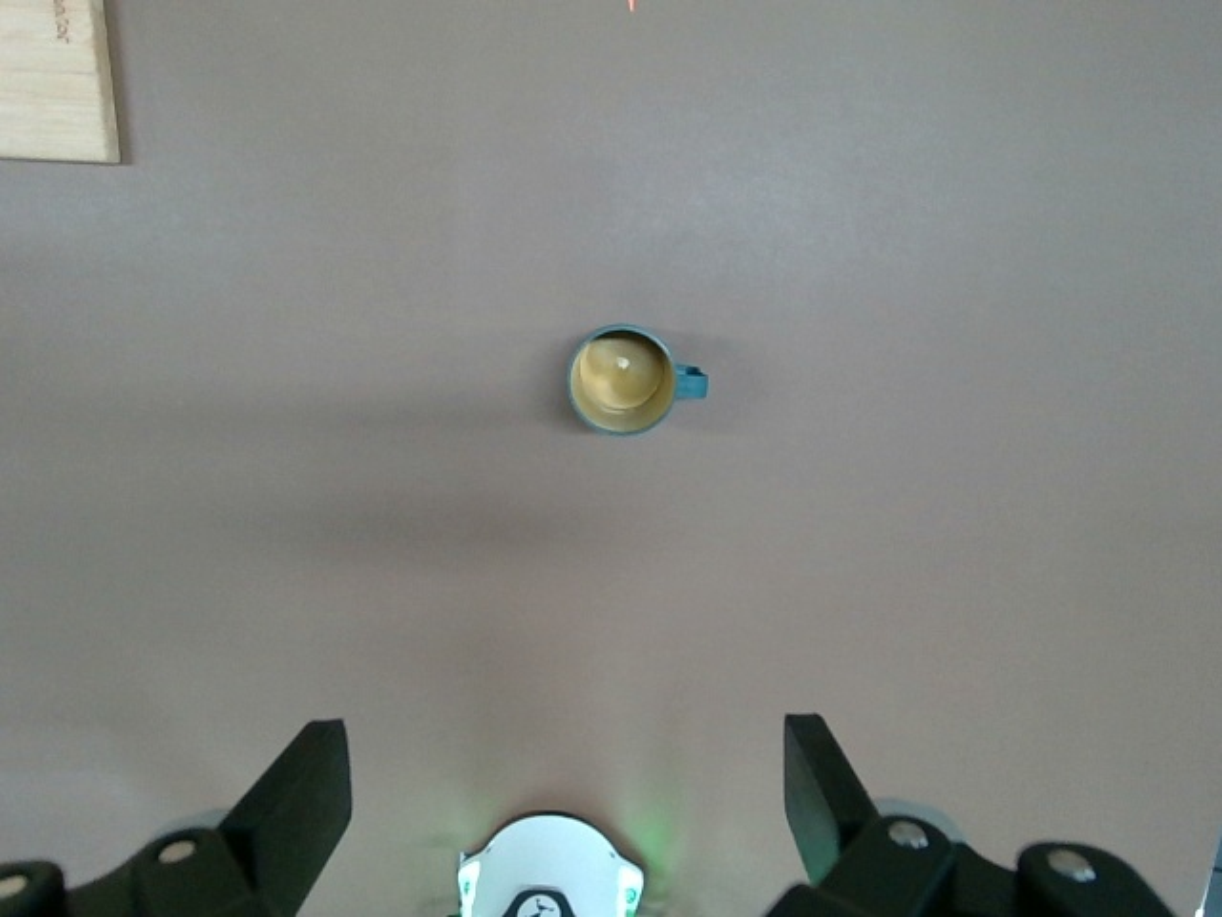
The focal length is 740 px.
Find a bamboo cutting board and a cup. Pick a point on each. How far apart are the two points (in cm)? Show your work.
Bamboo cutting board: pixel (58, 96), depth ≈ 58.3 cm
Cup: pixel (625, 377), depth ≈ 62.7 cm
Gap in the image plane ≈ 50.1 cm
Depth gap = 62.7 - 58.3 = 4.4 cm
Distance = √(gap in the image plane² + depth gap²) = √(50.1² + 4.4²) = 50.3 cm
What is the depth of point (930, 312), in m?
0.62
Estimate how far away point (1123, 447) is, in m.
0.64
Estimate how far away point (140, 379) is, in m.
0.64
